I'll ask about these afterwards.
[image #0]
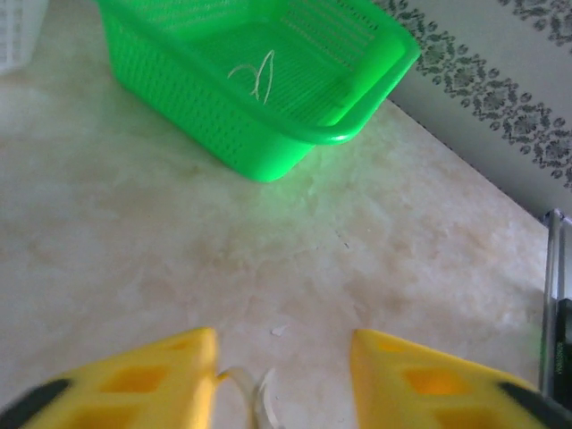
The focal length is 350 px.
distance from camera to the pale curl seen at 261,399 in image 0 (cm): 21.7
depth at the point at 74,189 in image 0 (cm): 25.1
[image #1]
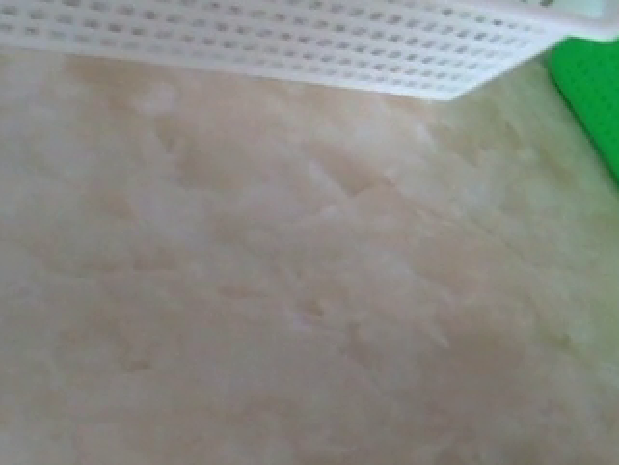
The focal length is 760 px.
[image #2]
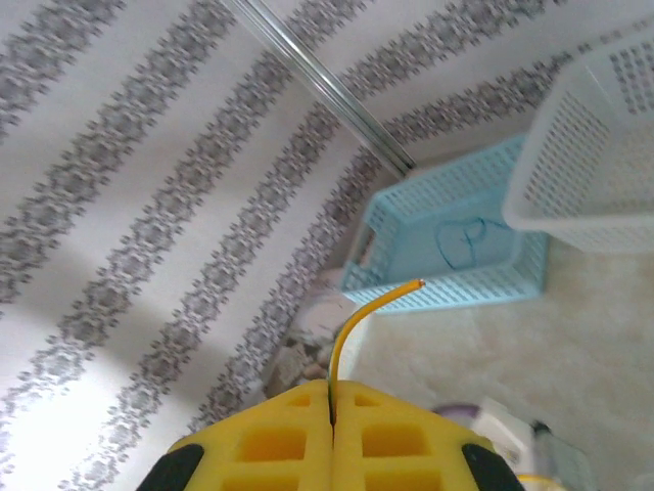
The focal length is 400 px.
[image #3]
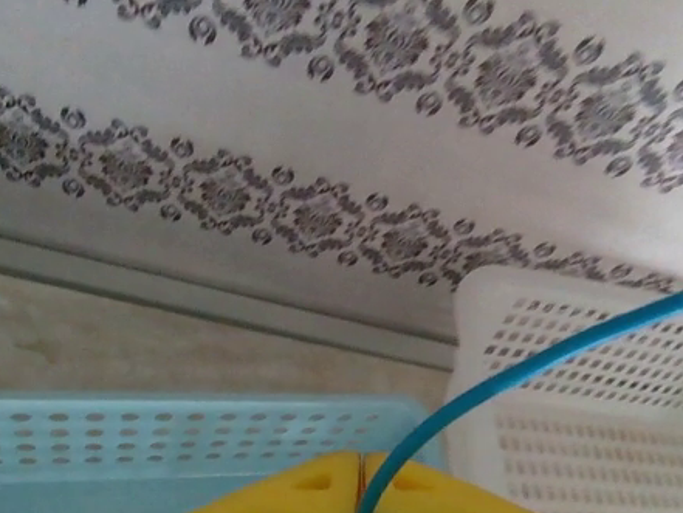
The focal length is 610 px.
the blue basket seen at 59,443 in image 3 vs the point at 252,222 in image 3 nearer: blue basket seen at 59,443 in image 3
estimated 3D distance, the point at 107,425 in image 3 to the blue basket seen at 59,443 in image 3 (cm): 2.8
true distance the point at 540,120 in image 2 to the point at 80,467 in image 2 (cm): 81.0
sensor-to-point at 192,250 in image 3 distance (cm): 41.8
